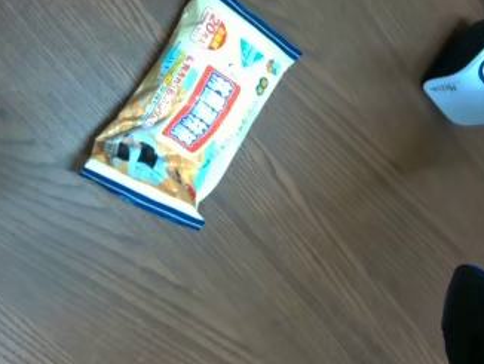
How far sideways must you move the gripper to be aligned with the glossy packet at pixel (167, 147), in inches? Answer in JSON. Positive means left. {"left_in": 0.6}
